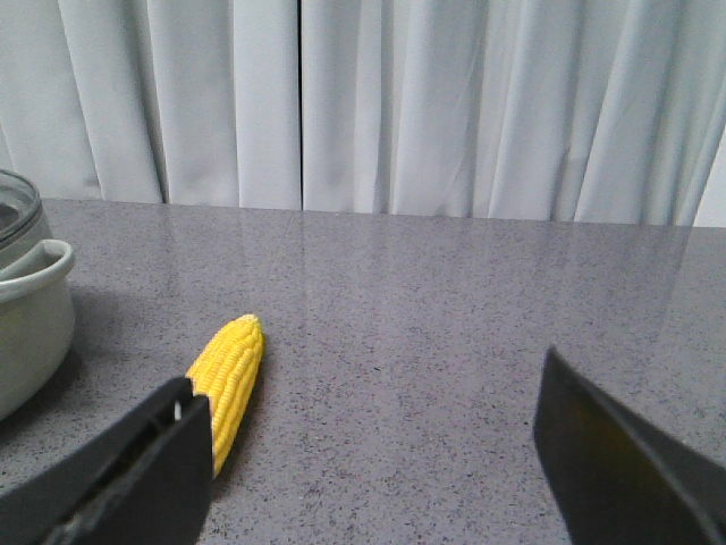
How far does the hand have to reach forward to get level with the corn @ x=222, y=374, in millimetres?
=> 245 millimetres
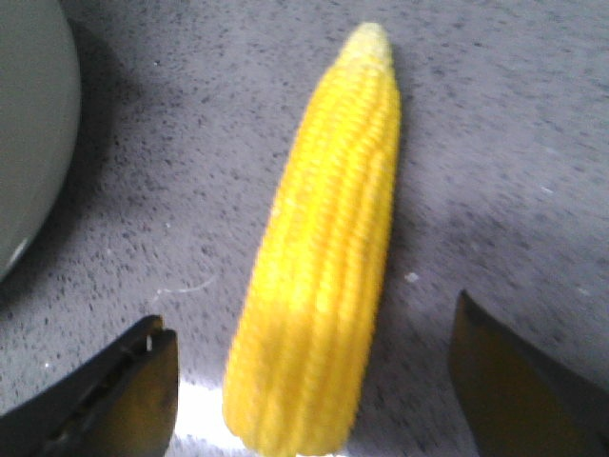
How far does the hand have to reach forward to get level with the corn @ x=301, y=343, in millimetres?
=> 44 millimetres
